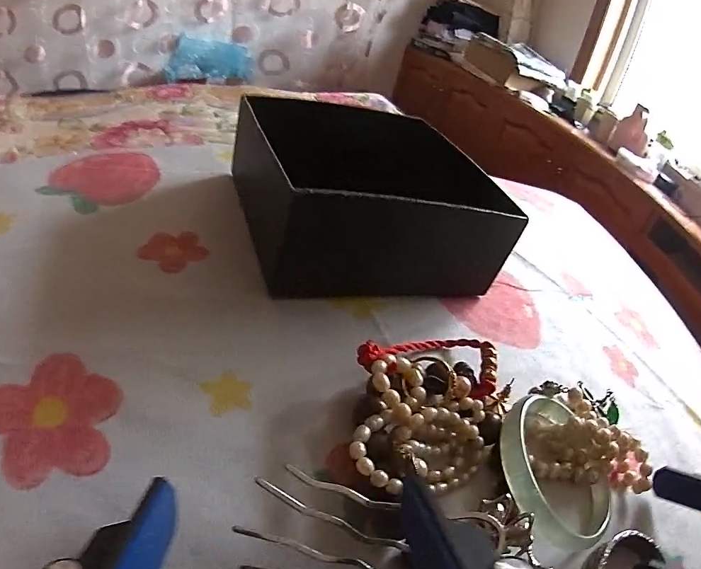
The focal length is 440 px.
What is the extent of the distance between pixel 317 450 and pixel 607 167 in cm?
146.0

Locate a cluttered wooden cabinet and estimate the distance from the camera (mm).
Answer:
[573, 161], 1345 mm

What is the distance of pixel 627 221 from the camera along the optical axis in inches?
46.40

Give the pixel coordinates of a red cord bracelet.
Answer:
[431,350]

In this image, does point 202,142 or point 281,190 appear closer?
point 281,190

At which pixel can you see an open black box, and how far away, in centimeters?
(382,238), 18.9 centimeters

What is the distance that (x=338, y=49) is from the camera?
6.371 ft

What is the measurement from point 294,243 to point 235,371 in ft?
0.184

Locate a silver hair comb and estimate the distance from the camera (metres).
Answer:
(324,552), 0.116 metres

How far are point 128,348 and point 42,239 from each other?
0.097 m

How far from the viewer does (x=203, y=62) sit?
171.4cm

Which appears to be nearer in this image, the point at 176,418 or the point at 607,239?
the point at 176,418

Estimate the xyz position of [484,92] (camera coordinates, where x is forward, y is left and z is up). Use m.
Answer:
(1.677, -0.583, 0.835)

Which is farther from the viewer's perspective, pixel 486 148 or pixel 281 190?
pixel 486 148

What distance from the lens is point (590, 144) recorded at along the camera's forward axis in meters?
1.299

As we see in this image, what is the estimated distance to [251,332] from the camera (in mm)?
177

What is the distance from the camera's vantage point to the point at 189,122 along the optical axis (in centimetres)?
105.0

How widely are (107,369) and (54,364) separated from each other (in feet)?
0.075

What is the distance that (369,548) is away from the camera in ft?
0.397

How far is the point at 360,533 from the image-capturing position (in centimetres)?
12.3

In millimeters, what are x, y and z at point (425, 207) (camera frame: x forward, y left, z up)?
(185, -33, 34)
